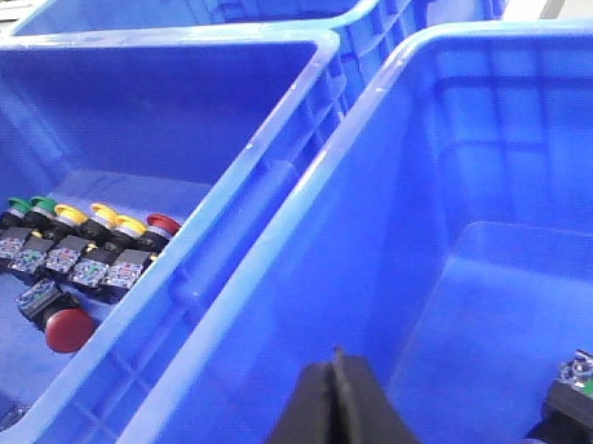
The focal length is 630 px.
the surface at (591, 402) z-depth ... 301mm
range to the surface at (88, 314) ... 522mm
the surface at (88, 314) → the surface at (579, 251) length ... 374mm
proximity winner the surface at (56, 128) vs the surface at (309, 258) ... the surface at (309, 258)
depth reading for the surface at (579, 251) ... 394mm
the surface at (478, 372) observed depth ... 370mm
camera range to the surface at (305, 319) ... 297mm
